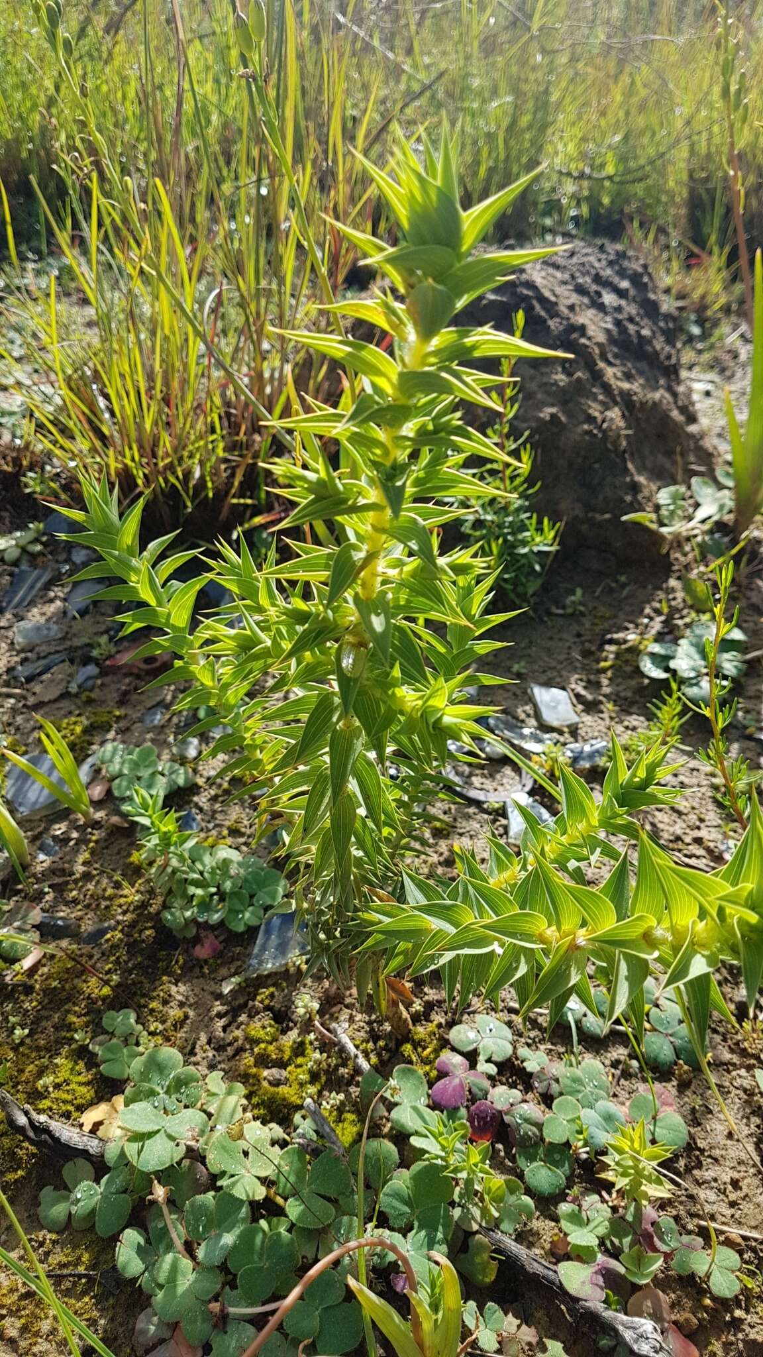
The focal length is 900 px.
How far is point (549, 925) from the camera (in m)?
0.279
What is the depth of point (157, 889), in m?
0.472
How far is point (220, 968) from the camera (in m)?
0.447
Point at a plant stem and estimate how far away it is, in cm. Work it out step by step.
Position in the image: (713, 718)
Opposite edges: (721, 599), (743, 827)
Apparent size = √((743 − 721)² + (827 − 599)²) = 229 px
Actual size ≈ 10.3 cm
Depth = focal length × actual size ÷ apparent size = 900 × 10.3 ÷ 229 = 40.5 cm
